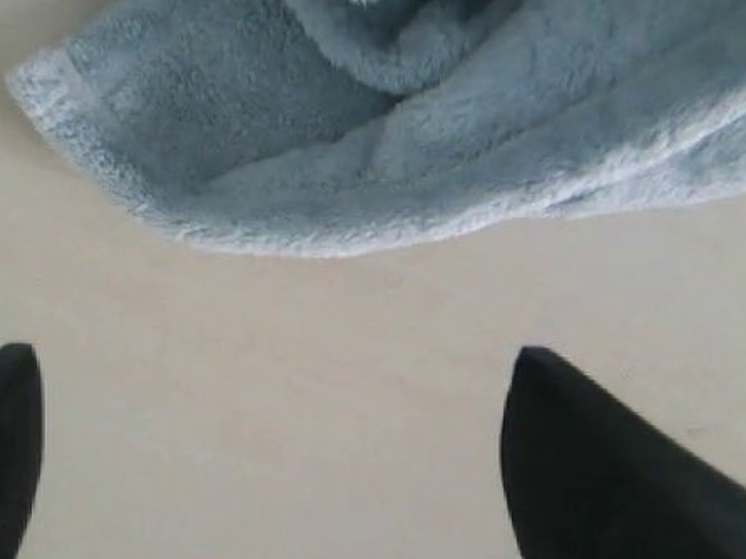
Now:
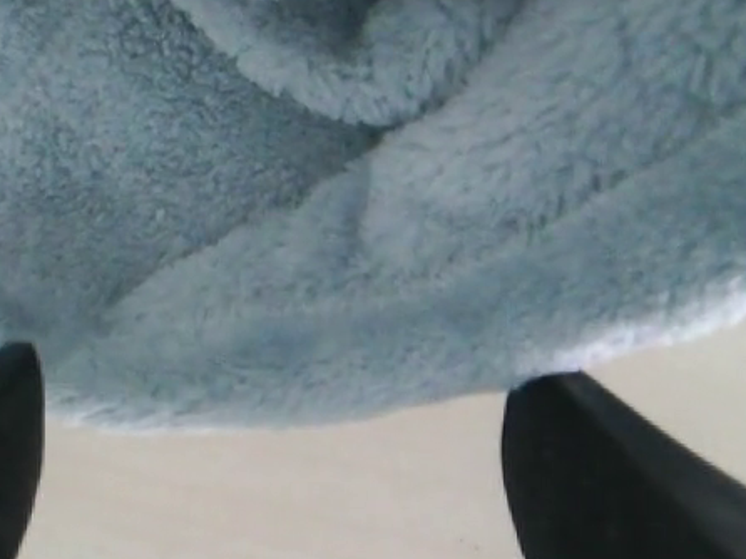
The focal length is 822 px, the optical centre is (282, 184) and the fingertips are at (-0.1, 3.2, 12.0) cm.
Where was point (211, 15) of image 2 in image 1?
[309, 14]
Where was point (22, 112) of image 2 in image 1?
[172, 53]
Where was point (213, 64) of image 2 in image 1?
[299, 44]
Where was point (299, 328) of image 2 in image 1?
[326, 199]
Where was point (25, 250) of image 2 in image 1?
[157, 138]
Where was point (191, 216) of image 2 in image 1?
[264, 136]
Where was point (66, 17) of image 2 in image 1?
[212, 1]
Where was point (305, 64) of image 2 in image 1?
[359, 51]
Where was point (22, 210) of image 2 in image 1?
[159, 113]
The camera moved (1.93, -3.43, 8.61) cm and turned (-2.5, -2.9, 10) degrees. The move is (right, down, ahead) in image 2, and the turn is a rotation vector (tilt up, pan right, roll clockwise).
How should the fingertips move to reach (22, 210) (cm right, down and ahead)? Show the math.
Same point in image 1: (159, 113)
Lens distortion: small
With the camera's turn undone = (159, 113) rotated by (2.5, 2.9, -10) degrees = (187, 96)
Disparity in x = 187 - 22 = 165 px
Pixels from centre = 187 - 282 = -95 px
Depth = (focal length * move right - pixels from centre * move ahead) / disparity = (822 * 1.93 - (-95) * 8.61) / 165 = (1586.46 - (-817.95)) / 165 = 2404.41 / 165 = 14.6 cm
Right of the camera = (x - centre x) * depth / focal length = (22 - 282) * 14.6 / 822 = -4.6 cm
Down from the camera = (y - centre y) * depth / focal length = (210 - 184) * 14.6 / 822 = 0.5 cm
Offset = (right, down, depth) - fingertips = (-4.6, 0.5, 14.6) - (-0.1, 3.2, 12.0) = (-4.5, -2.7, 2.6) cm
Would the fingertips close on that exact spot? no
